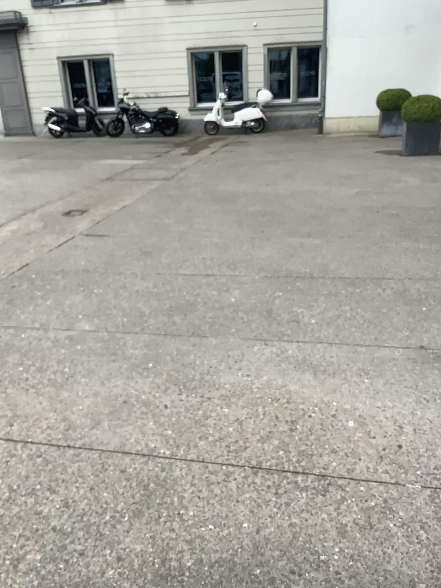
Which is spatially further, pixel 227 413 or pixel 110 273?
pixel 110 273

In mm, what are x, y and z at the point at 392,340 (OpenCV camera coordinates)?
(1064, 322, 3016)

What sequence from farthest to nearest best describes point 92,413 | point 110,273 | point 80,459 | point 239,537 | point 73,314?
point 110,273
point 73,314
point 92,413
point 80,459
point 239,537

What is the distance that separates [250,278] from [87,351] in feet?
5.14

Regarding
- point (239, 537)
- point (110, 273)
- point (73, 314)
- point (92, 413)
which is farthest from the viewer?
point (110, 273)

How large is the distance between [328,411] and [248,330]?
38.1 inches

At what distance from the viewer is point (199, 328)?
3332 millimetres

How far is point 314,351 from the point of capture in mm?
2963

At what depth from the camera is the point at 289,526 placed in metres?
1.81

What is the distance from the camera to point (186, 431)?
2.35m

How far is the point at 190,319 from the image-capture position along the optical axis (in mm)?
3473

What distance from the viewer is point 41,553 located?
1782 mm

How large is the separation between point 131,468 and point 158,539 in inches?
16.0

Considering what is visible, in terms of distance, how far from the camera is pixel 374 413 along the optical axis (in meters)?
2.37

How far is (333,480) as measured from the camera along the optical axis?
2002mm

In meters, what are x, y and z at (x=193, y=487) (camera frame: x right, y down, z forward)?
(-0.11, 0.82, 2.02)

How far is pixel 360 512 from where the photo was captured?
1.85 meters

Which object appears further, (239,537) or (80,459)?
(80,459)

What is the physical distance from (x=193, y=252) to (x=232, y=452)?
285 cm

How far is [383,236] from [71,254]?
3.16 metres

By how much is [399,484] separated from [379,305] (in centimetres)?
172

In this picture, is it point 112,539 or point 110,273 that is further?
point 110,273

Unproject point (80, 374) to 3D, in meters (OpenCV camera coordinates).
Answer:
(-0.82, 0.51, 2.88)
